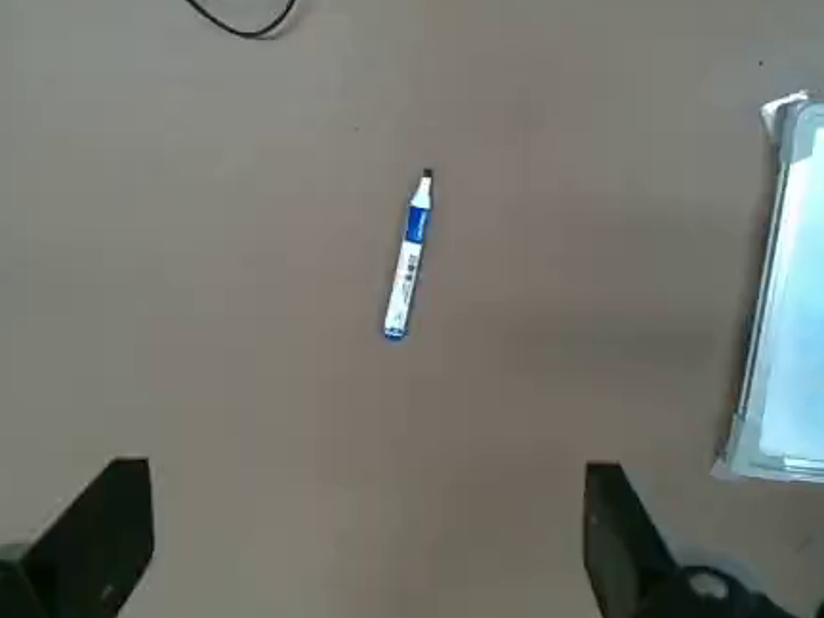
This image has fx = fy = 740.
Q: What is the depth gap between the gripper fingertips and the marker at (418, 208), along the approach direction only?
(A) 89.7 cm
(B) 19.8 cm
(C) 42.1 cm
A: (C) 42.1 cm
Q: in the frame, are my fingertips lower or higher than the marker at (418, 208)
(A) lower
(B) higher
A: (A) lower
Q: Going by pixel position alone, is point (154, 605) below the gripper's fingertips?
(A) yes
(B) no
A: (A) yes
